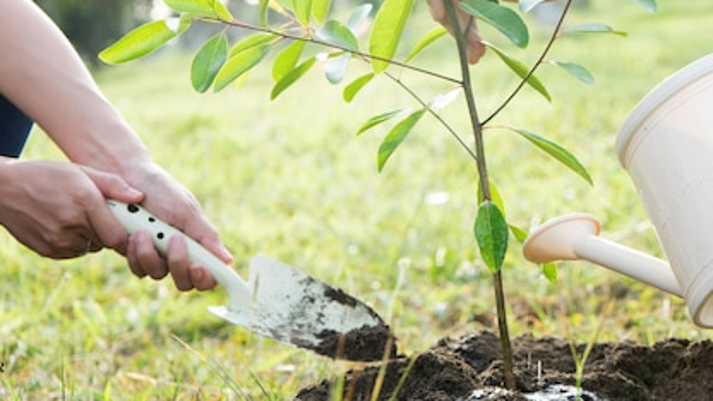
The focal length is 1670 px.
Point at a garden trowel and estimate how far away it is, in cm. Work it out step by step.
Location: (280, 300)
Endpoints: (108, 201), (393, 355)
Apparent size = sqrt((393 - 108)^2 + (355 - 201)^2) = 324 px
True size: about 24.9 cm
Depth = focal length * true size / apparent size = 1670 * 24.9 / 324 = 128.3 cm
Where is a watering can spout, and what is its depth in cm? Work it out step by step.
Location: (595, 251)
Endpoints: (533, 230), (676, 278)
Apparent size = sqrt((676 - 533)^2 + (278 - 230)^2) = 151 px
True size: about 11.1 cm
Depth = focal length * true size / apparent size = 1670 * 11.1 / 151 = 122.8 cm
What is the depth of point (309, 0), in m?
1.165
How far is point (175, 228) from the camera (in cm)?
128.3
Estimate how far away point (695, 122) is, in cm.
113.6
